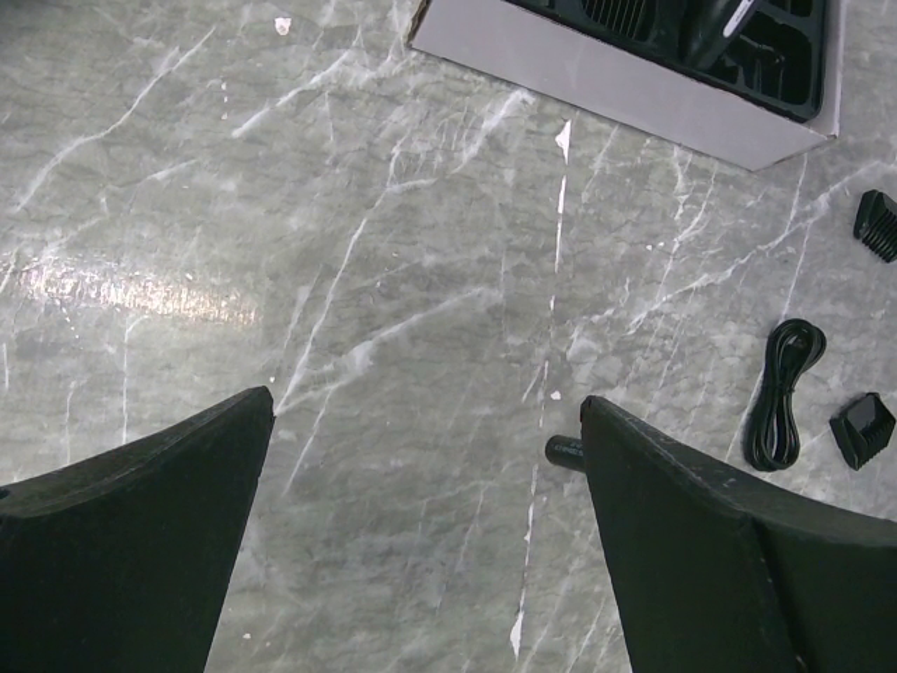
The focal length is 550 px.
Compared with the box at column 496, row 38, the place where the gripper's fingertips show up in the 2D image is lower.
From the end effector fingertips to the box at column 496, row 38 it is 9.5 in.
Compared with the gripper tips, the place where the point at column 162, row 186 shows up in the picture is higher.
